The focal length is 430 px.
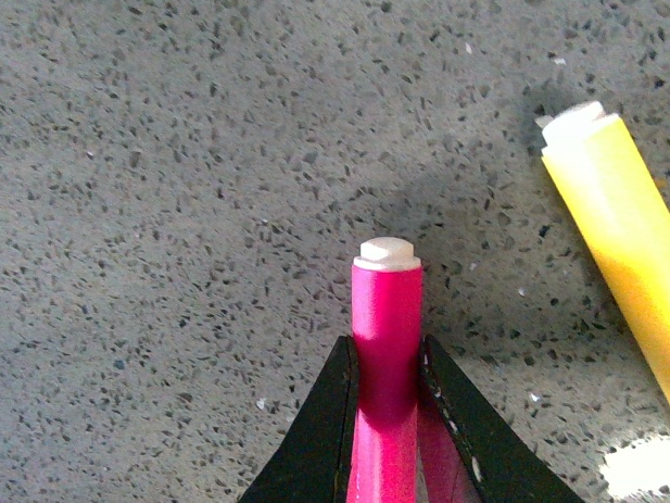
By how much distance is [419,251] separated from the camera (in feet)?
0.339

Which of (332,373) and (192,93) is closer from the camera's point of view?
(332,373)

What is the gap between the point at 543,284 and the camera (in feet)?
0.319

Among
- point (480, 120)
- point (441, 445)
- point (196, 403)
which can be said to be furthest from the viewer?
point (196, 403)

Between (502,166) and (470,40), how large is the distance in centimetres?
2.8

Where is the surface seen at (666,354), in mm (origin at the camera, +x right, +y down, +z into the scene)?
(66, 20, 84)

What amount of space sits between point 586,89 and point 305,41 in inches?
2.50

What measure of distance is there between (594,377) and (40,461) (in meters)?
0.170

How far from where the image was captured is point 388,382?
9.0cm

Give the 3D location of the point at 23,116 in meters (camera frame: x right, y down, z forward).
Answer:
(-0.093, -0.040, 0.128)

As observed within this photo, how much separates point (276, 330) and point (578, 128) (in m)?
0.084

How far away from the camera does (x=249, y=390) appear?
0.394 feet

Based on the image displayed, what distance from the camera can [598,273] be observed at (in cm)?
9.4

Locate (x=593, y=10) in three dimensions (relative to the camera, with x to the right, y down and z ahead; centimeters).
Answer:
(5.3, -4.9, 8.7)

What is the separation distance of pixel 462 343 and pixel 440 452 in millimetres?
38

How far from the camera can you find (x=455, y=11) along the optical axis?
94mm

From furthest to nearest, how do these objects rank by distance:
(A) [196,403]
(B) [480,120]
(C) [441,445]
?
(A) [196,403] > (B) [480,120] > (C) [441,445]

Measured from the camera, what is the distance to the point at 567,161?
0.084 meters

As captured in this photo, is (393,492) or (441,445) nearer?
(441,445)

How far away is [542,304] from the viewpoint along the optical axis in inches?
3.85

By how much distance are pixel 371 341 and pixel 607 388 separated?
0.183 ft

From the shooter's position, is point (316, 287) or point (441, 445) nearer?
point (441, 445)

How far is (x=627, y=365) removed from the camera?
3.73 inches
